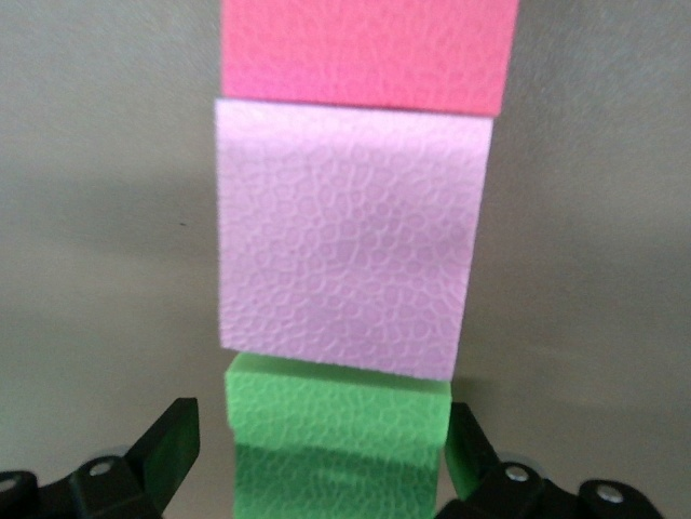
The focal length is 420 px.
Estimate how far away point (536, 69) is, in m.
0.136
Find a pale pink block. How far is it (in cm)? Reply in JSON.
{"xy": [348, 254], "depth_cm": 10.2}
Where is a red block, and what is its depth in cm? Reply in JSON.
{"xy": [367, 52], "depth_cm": 9.0}
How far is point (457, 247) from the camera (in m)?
0.097
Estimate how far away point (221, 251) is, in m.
0.106
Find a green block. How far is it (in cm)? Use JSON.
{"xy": [337, 416], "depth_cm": 11.7}
